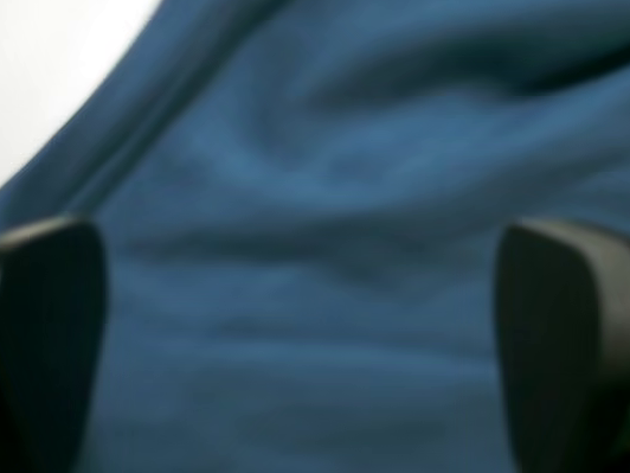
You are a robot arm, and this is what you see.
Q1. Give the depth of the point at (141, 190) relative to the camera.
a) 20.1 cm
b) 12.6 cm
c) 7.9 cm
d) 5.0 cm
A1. a)

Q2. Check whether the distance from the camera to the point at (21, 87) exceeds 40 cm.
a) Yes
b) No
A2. b)

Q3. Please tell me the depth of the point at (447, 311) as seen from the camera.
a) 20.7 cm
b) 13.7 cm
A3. a)

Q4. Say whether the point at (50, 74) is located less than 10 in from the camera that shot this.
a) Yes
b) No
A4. a)

